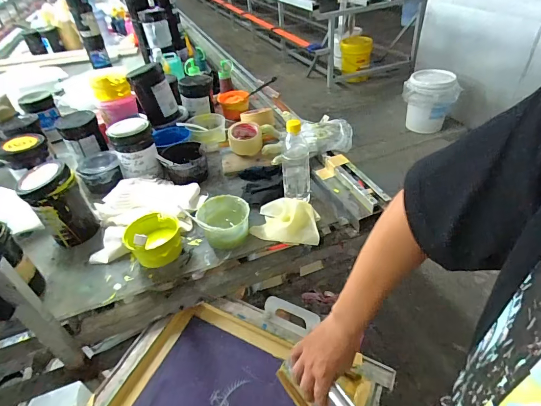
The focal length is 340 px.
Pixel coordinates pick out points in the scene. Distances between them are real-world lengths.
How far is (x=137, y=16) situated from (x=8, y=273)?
156.2cm

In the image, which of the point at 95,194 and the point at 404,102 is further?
the point at 404,102

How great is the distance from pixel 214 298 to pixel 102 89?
31.61 inches

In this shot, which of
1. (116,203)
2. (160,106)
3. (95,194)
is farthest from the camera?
(160,106)

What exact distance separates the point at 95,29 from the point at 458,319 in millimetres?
2533

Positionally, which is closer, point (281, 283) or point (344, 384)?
point (344, 384)

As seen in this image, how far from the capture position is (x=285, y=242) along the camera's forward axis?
0.762m

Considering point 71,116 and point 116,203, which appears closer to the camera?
point 116,203

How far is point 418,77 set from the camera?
2.336 metres

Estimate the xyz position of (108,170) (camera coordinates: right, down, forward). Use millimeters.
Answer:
(-477, -96, 1003)

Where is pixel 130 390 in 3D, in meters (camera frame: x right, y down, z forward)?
(-0.277, 0.370, 0.675)

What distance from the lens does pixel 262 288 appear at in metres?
0.806

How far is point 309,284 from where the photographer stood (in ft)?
2.753

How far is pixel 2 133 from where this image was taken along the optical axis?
1.044 metres

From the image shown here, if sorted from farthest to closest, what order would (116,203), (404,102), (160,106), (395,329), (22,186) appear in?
(404,102) → (395,329) → (160,106) → (116,203) → (22,186)

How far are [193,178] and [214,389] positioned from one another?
0.544 m

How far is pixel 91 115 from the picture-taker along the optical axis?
3.479 feet

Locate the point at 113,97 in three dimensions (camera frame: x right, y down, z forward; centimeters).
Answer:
(-52.2, -35.2, 114.1)

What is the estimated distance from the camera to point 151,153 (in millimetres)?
945

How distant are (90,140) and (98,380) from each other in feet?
2.215

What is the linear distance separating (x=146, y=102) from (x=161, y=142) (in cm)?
14.3

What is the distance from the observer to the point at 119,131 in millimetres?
930

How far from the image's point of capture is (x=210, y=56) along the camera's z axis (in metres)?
2.192
